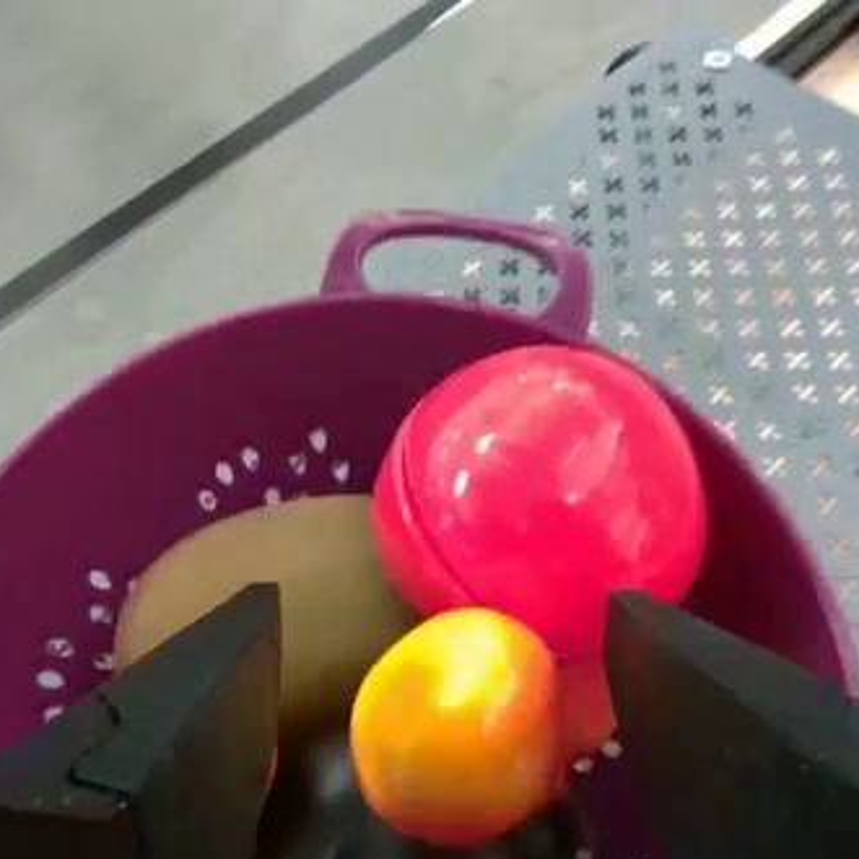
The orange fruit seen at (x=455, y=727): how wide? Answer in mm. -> 29 mm
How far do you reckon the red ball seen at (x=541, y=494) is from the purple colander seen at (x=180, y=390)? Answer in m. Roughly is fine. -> 0.08 m
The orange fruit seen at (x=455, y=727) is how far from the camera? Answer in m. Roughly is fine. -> 0.11 m
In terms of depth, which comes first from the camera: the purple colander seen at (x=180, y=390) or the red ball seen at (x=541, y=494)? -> The red ball
